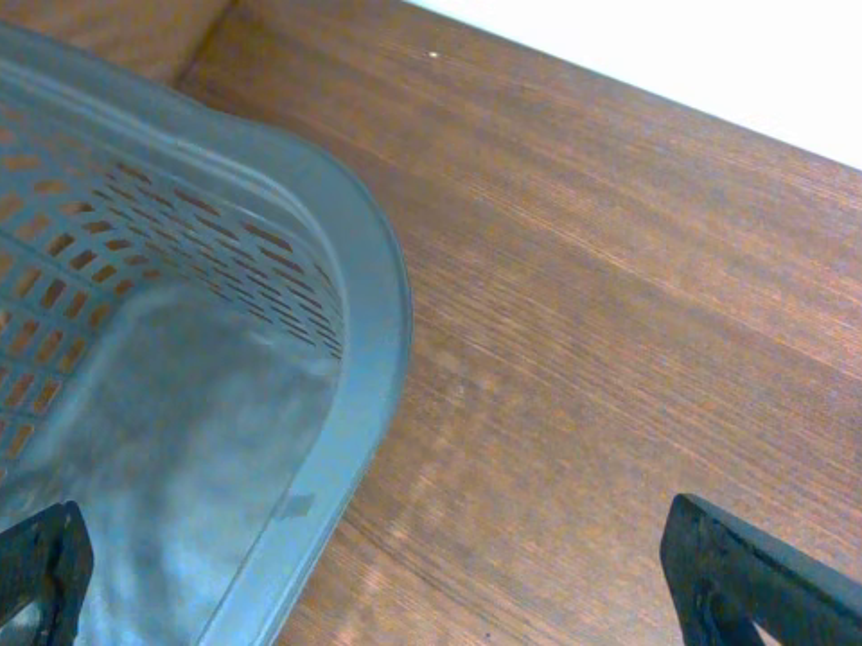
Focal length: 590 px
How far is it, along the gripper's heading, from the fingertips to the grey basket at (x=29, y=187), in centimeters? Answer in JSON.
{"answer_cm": 27.4}

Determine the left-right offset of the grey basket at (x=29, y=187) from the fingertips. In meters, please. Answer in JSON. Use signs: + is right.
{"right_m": -0.210}

